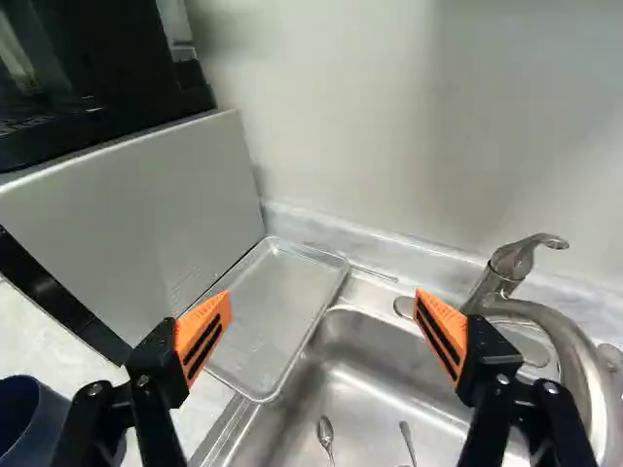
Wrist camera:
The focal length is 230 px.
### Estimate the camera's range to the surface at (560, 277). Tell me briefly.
Around 40.8 centimeters.

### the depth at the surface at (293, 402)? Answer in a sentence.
It's 47.7 centimeters away.

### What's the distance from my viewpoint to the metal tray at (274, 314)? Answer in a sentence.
The metal tray at (274, 314) sits about 46.6 centimeters away.

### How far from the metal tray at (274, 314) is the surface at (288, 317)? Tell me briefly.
~2.8 centimeters

